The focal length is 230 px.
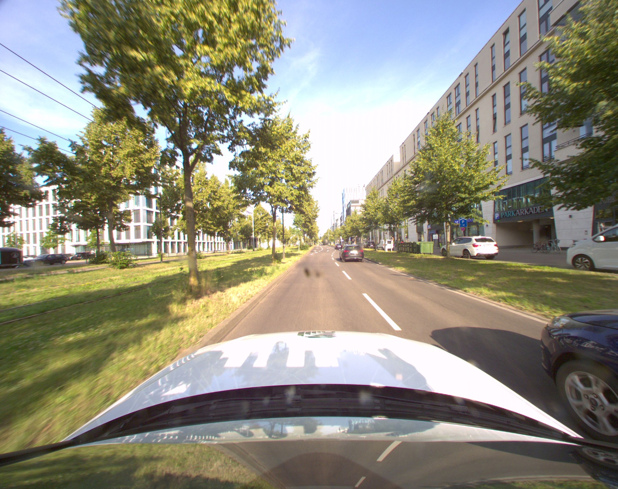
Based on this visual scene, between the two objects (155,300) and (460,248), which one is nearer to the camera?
(155,300)

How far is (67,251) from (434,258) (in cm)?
7875

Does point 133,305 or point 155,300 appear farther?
point 155,300

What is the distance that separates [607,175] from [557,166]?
12.4 ft

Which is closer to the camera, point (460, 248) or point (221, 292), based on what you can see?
point (221, 292)

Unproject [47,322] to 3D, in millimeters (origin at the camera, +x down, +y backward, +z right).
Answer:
(1553, -4590, -5280)

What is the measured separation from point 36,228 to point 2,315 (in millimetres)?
83541

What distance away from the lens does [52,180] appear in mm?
13648

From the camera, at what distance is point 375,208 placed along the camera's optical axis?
34.4 m

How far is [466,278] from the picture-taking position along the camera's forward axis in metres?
8.84

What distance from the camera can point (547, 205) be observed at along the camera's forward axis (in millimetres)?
8004

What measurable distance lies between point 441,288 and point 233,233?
64.8 meters

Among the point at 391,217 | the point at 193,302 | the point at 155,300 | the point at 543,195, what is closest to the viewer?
the point at 193,302

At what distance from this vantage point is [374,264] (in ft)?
53.9

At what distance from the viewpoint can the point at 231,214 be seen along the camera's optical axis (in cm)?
3484

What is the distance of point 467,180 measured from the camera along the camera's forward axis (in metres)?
14.0

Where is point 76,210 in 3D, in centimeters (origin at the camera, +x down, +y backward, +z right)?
(-332, -2392, -2452)

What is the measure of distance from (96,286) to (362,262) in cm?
1556

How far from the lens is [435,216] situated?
16522 millimetres

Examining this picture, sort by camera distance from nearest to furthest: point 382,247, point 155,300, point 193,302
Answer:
point 193,302 < point 155,300 < point 382,247

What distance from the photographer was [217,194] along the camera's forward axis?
86.8 ft

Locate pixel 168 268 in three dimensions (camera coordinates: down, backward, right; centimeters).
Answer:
(173, -1618, -1010)

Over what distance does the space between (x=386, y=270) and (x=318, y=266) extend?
14.4 ft
